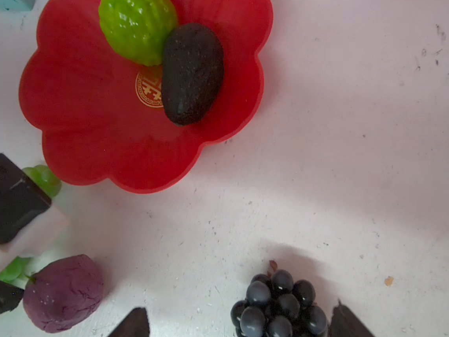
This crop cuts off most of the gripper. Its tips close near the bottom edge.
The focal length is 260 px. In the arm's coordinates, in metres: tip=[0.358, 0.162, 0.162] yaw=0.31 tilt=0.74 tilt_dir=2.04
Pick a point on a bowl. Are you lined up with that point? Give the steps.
Bowl: at (82, 98)
Where the gripper would land if lowered straight down: (266, 282)
Error right in the image ≈ -0.209 m
Error up in the image ≈ 0.174 m
Image right, in the arm's axes = (cos(yaw), sin(yaw)) = (cos(0.31), sin(0.31)) = (0.952, 0.305)
Image up, in the arm's axes = (-sin(yaw), cos(yaw)) = (-0.305, 0.952)
Move = error right × image right + error up × image up = -0.209 × (0.952, 0.305) + 0.174 × (-0.305, 0.952) = (-0.252, 0.102) m
New position = tip + move = (0.358, 0.162) + (-0.252, 0.102) = (0.106, 0.264) m
Length of the move = √((-0.252)² + 0.102²) = 0.272 m
Lined up (within 0.02 m)? 0.272 ≥ 0.02, so no
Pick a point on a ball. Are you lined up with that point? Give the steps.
Ball: at (136, 18)
Where the gripper would land if lowered straight down: (266, 282)
Error right in the image ≈ -0.119 m
Error up in the image ≈ 0.218 m
Image right, in the arm's axes = (cos(yaw), sin(yaw)) = (cos(0.31), sin(0.31)) = (0.952, 0.305)
Image up, in the arm's axes = (-sin(yaw), cos(yaw)) = (-0.305, 0.952)
Move = error right × image right + error up × image up = -0.119 × (0.952, 0.305) + 0.218 × (-0.305, 0.952) = (-0.180, 0.171) m
New position = tip + move = (0.358, 0.162) + (-0.180, 0.171) = (0.178, 0.333) m
Length of the move = √((-0.180)² + 0.171²) = 0.248 m
Lined up (within 0.02 m)? 0.248 ≥ 0.02, so no
